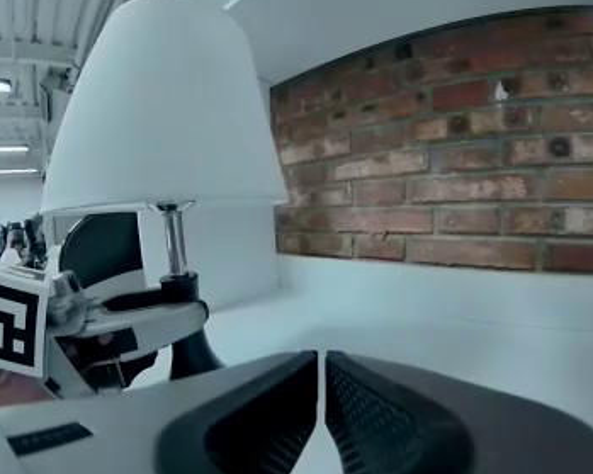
[request] how far away is the spot at pixel 483,235 from the camera in this shot
[reply] 15.0 inches
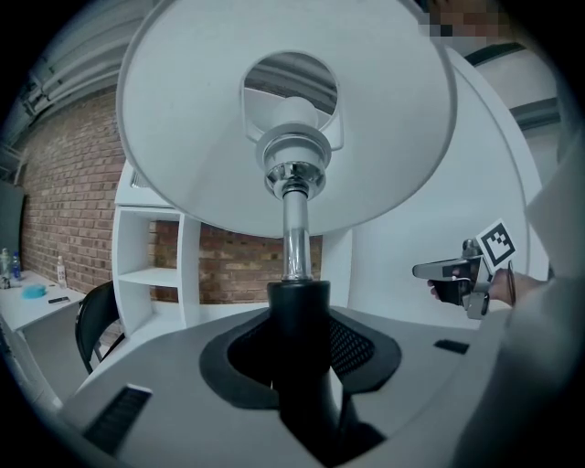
[request] how far away is the chrome stem @ 294,228 from the camera in this shot
[reply] 3.6 inches
